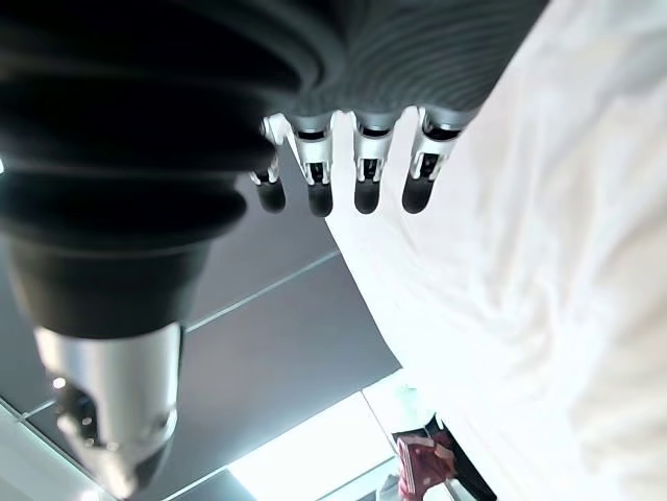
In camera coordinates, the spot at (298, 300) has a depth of 1.3 m.
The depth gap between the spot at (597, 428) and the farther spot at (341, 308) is 1.1 m.
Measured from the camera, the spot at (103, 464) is 0.1 m away.
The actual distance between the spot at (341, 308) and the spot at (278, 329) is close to 0.3 m.
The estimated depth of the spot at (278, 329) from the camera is 1.4 m.
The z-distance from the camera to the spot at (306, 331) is 1.4 m.
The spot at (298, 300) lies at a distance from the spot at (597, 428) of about 1.1 m.
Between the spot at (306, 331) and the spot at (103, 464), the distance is 1.3 m.
